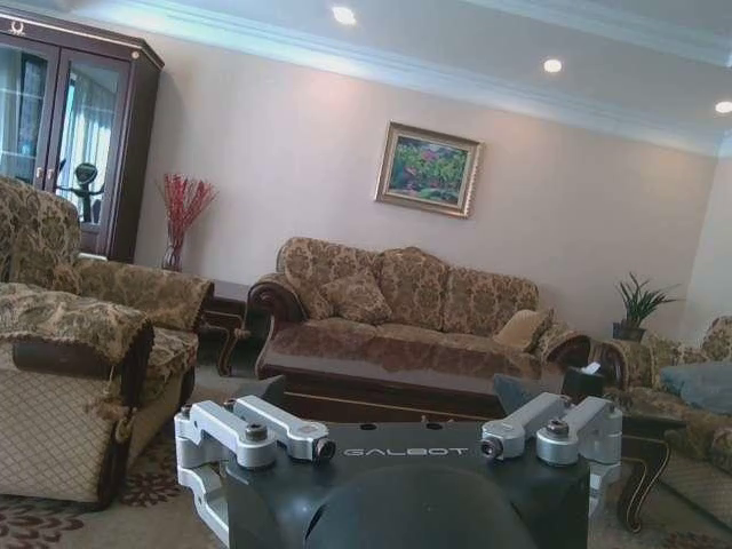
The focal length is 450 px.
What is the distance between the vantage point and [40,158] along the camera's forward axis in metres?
2.956

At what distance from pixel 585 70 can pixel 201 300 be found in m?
3.041

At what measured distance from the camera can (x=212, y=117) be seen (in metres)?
3.418

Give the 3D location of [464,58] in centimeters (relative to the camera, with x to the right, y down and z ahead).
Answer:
(73.5, -167.5, 337.8)

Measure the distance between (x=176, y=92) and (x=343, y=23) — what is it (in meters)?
1.348

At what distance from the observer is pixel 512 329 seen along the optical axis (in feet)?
10.620

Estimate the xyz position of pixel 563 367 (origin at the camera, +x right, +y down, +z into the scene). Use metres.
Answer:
(1.135, 0.505, 2.600)

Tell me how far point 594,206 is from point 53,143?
412.0 cm

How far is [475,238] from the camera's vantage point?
12.274 ft

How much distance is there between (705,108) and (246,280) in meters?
3.828

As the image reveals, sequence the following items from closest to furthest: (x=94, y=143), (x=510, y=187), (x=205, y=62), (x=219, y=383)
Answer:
(x=219, y=383) → (x=94, y=143) → (x=205, y=62) → (x=510, y=187)

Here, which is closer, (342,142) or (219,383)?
(219,383)

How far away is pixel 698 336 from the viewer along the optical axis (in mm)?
3744

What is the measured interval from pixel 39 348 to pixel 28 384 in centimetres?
20.4

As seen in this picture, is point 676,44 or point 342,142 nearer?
point 676,44

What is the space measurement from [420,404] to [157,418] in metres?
1.051

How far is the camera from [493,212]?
3737 mm

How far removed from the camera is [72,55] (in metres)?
2.907

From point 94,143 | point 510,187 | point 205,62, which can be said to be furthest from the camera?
point 510,187

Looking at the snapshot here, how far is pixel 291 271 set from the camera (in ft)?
9.550

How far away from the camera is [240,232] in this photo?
11.570 ft

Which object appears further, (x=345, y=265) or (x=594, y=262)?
(x=594, y=262)

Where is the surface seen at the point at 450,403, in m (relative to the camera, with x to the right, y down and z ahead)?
(0.307, 0.456, 1.674)
